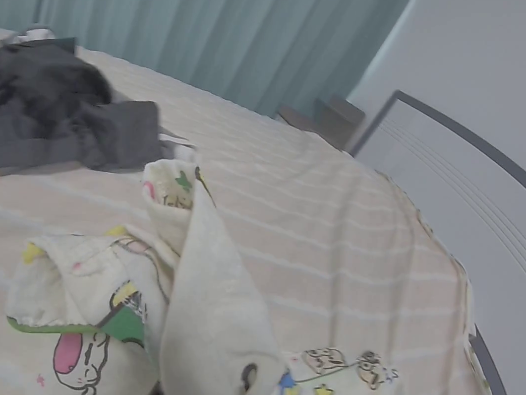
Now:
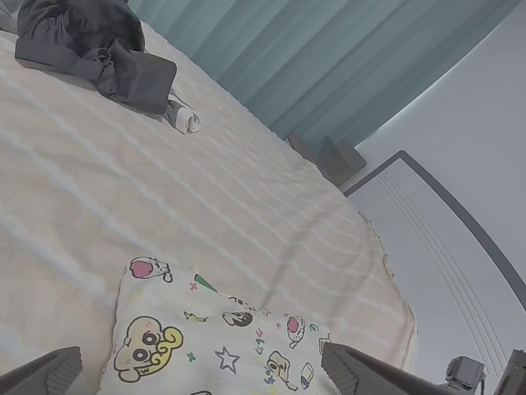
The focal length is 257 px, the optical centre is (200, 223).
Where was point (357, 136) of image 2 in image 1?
[346, 87]
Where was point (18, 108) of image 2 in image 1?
[12, 239]
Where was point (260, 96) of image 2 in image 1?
[238, 80]
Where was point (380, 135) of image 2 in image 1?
[369, 79]
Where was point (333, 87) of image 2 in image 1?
[307, 47]
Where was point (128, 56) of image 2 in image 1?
[102, 115]
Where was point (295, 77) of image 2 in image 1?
[266, 50]
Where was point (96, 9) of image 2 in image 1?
[48, 79]
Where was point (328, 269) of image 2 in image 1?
[374, 257]
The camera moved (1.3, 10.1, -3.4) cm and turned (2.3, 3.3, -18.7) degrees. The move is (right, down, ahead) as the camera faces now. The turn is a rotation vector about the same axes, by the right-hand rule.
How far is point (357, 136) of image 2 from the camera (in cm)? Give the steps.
Match in image 1: (346, 87)
Lens distortion: too large to triangulate
Depth by eye ~ 149.7 cm
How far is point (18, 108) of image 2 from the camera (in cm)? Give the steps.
Match in image 1: (12, 239)
Lens distortion: too large to triangulate
Depth by eye ~ 26.2 cm
